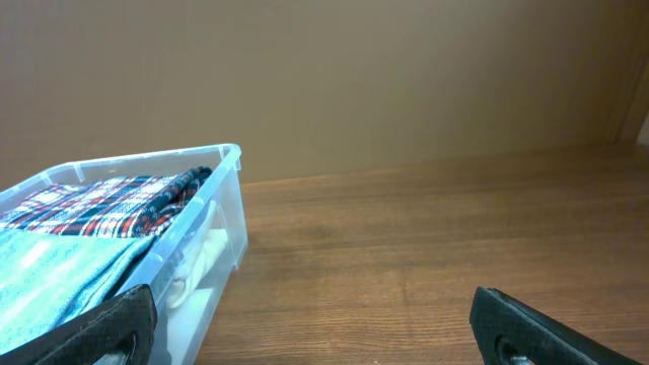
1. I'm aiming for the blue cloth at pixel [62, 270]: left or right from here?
Left.
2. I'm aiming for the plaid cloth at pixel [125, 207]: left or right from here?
Left.
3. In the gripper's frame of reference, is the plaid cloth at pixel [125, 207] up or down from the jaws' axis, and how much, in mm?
84 mm down.
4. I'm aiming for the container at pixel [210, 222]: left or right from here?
Left.
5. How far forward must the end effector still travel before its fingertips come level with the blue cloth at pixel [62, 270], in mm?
~108 mm.
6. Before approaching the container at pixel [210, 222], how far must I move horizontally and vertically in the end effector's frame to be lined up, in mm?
112 mm left and 101 mm down.
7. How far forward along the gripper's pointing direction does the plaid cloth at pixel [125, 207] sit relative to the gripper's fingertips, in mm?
~206 mm.
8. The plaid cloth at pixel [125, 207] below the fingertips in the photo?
No.
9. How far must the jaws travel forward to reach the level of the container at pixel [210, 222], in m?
~0.207 m.
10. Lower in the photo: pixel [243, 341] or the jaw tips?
Pixel [243, 341].
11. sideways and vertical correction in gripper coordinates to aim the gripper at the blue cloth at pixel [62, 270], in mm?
182 mm left and 80 mm down.
